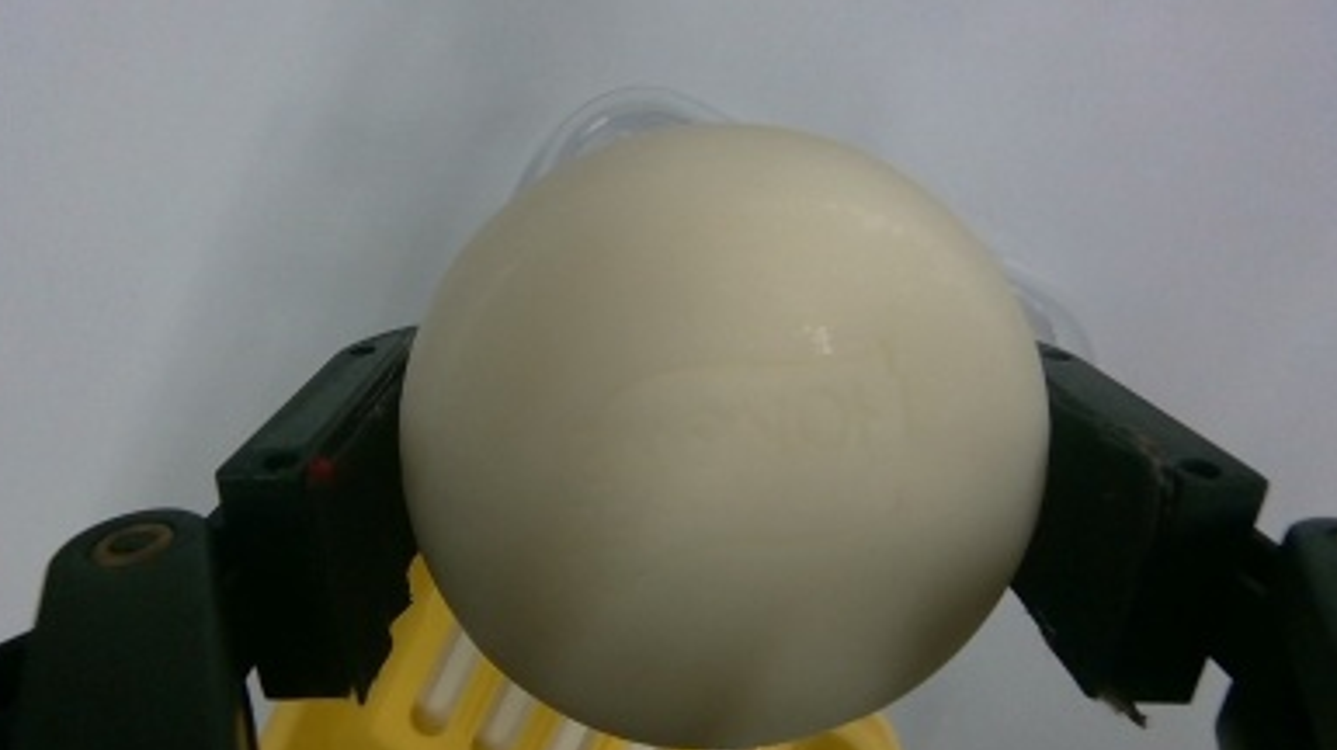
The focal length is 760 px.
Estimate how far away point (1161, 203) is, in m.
0.18
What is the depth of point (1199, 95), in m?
0.17
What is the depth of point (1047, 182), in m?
0.18
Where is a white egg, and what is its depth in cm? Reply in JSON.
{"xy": [727, 401], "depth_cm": 7.0}
